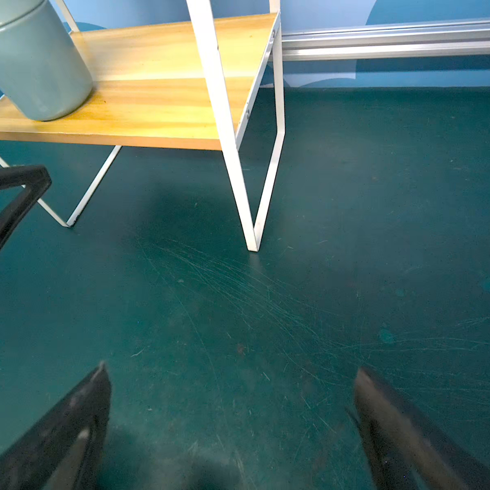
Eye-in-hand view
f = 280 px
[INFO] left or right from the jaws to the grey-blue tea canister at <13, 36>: left
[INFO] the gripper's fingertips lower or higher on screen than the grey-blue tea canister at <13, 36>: lower
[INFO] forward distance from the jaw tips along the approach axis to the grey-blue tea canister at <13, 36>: 193 millimetres
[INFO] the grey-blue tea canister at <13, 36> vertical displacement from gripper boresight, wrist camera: 121 millimetres up
